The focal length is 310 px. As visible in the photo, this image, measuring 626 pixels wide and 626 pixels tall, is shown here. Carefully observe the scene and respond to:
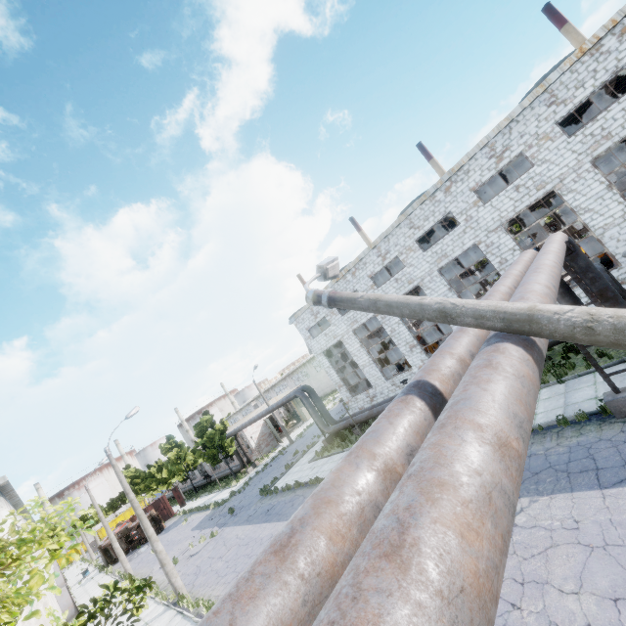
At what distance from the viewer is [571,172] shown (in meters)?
15.7

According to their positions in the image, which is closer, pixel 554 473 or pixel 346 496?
pixel 346 496

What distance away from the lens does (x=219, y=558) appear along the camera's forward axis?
18578 millimetres

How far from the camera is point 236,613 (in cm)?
164

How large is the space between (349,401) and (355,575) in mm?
29660

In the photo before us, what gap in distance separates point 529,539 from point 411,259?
1735 centimetres

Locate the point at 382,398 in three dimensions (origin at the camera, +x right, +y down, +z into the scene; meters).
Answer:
(6.09, 7.45, 27.23)

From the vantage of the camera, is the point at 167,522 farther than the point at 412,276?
Yes

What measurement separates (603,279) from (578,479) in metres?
6.87

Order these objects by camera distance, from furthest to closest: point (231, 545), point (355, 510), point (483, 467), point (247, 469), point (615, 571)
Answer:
point (247, 469) → point (231, 545) → point (615, 571) → point (355, 510) → point (483, 467)

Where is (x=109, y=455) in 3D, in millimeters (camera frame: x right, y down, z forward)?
(-11484, 8014, 17625)

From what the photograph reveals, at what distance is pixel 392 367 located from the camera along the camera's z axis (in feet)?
126

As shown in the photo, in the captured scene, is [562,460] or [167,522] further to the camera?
[167,522]

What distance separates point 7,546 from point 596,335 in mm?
6466

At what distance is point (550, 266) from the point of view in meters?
6.01

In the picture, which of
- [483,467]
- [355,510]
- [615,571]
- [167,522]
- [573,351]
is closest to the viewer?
[483,467]

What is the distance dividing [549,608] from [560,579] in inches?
25.4

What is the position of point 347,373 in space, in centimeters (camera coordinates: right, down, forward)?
(354, 613, 3191)

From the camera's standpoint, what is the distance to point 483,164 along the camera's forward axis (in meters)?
17.8

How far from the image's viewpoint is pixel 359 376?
32.7m

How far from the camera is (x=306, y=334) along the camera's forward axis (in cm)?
3075

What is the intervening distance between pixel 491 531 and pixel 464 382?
4.20ft

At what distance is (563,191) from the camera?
632 inches
